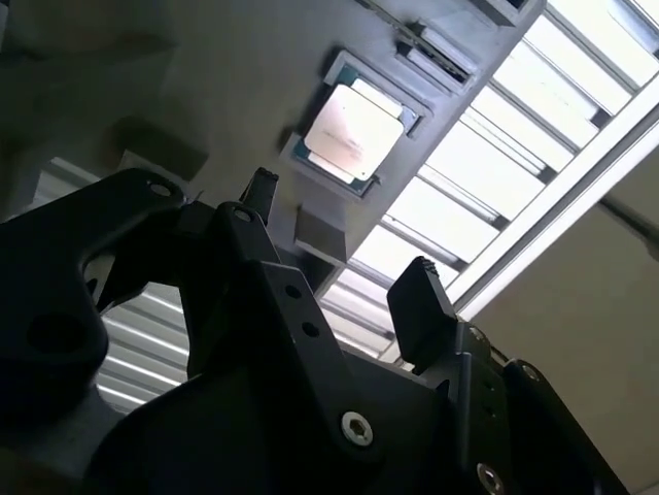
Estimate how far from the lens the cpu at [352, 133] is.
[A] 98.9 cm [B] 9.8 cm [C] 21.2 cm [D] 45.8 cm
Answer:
C
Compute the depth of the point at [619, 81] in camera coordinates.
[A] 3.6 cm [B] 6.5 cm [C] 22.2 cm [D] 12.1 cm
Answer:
C
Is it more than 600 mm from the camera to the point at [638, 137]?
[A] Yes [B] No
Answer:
B
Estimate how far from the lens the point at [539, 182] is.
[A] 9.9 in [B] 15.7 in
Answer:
A
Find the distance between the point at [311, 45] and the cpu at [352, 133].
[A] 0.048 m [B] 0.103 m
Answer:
A
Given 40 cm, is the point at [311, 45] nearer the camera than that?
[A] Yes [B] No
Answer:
A
